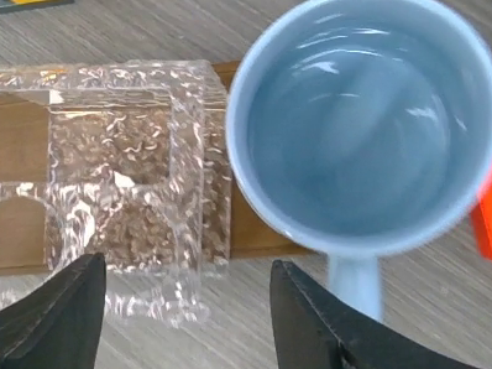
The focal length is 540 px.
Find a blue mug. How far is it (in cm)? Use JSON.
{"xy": [367, 121], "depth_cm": 25.4}
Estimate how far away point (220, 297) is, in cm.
30.2
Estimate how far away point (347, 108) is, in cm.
25.6
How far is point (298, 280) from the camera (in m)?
0.121
